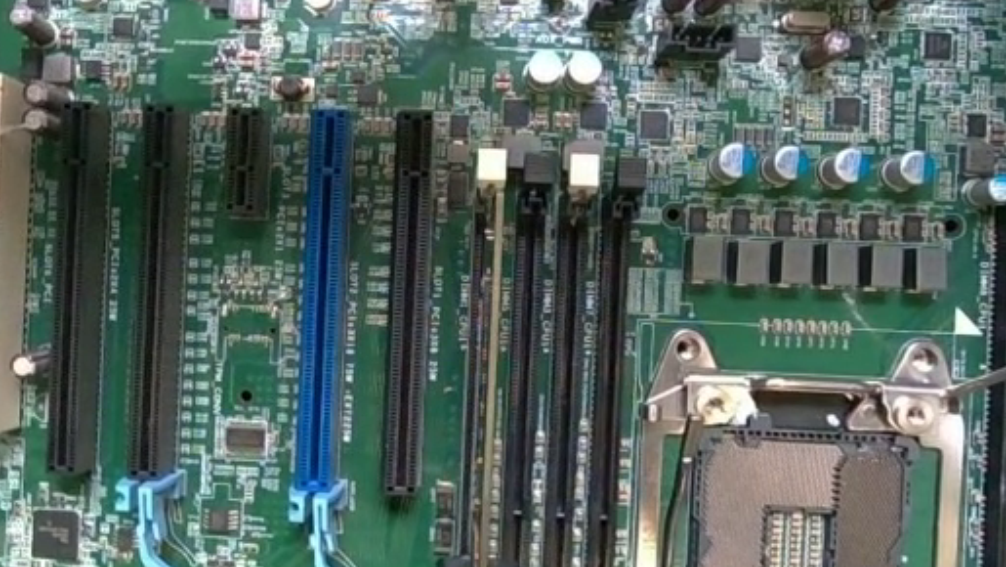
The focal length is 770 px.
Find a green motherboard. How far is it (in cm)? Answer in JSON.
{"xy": [551, 292], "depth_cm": 18.7}
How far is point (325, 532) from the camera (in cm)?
17.7
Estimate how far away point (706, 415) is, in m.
0.183
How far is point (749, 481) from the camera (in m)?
0.184
